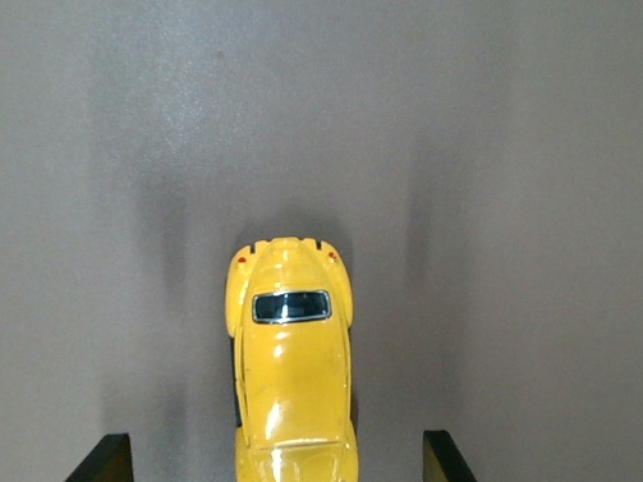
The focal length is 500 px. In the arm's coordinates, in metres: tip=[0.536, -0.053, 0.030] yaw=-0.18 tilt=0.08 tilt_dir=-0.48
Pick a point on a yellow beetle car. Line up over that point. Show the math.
Yellow beetle car: pixel (290, 379)
Going straight down, the gripper lands at: (279, 420)
Gap right in the image ≈ 0.004 m
Gap up in the image ≈ 0.015 m
Image right, in the arm's axes = (cos(yaw), sin(yaw)) = (cos(-0.18), sin(-0.18)) = (0.984, -0.179)
Image up, in the arm's axes = (-sin(yaw), cos(yaw)) = (0.179, 0.984)
Move = gap right · image right + gap up · image up = 0.004 · (0.984, -0.179) + 0.015 · (0.179, 0.984) = (0.007, 0.014) m
New position = tip + move = (0.536, -0.053) + (0.007, 0.014) = (0.543, -0.039) m
Length of the move = √(0.007² + 0.014²) = 0.016 m
Lined up before the move (within 0.02 m)? 0.016 < 0.02, so yes
